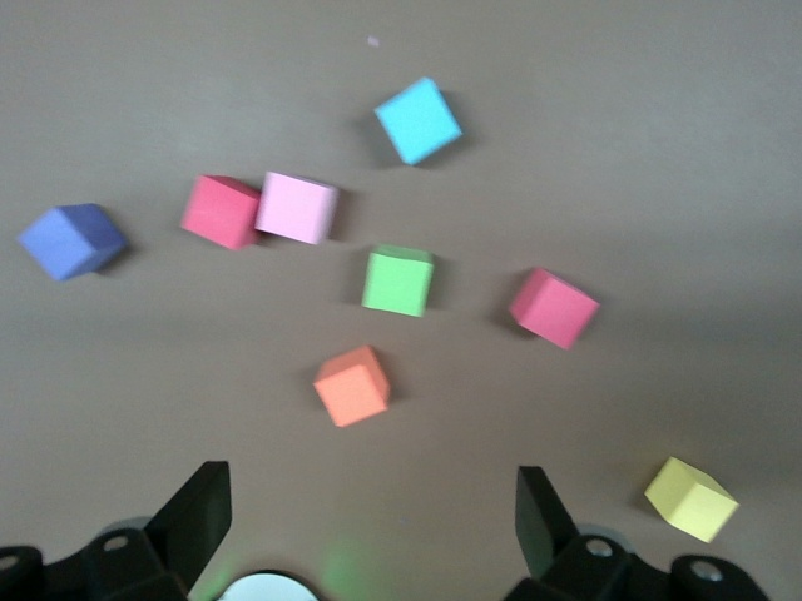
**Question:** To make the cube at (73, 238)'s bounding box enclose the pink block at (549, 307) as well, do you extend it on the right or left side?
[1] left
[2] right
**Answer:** 2

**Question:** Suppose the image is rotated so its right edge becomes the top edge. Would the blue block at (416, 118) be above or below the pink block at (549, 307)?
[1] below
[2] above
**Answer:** 1

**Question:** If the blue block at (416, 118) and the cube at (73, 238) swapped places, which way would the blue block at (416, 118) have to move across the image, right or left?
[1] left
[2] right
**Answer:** 1

